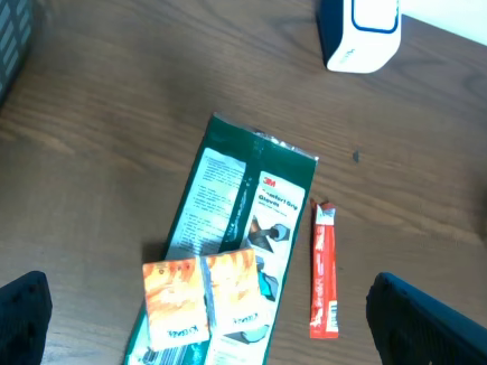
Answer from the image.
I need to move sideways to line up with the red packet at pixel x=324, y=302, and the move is 5 in right.
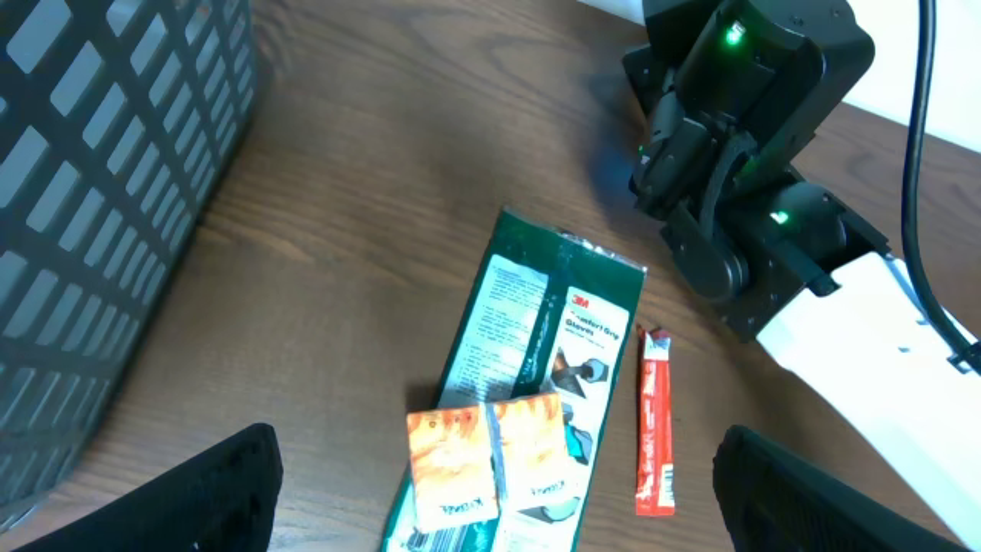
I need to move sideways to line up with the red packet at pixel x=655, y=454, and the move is 5 in right.
